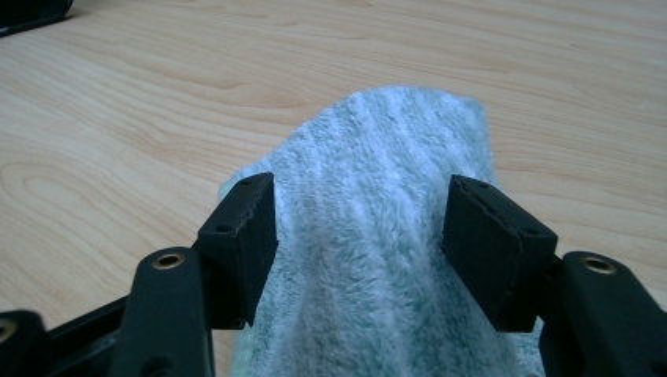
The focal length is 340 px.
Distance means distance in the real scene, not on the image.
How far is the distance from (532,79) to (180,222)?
246 mm

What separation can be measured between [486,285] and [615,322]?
29mm

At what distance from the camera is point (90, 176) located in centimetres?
18.6

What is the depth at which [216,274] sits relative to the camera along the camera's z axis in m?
0.074

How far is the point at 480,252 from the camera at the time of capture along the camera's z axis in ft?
0.272

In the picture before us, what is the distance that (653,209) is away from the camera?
16.7 centimetres

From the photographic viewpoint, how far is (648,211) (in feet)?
0.547

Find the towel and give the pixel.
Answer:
[401,124]

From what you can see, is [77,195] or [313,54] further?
[313,54]

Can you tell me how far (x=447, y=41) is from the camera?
27.6 centimetres

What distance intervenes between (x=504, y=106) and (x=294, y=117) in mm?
136

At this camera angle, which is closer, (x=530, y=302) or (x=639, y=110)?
(x=530, y=302)

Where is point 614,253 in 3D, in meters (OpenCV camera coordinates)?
(0.126, 0.029, 0.152)

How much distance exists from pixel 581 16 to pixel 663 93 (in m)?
0.115

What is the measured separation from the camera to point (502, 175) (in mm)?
183

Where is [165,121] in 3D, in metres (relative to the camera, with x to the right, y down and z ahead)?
(-0.105, -0.042, 0.215)

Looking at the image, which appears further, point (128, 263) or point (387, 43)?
point (387, 43)

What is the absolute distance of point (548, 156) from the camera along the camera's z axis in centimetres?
19.1
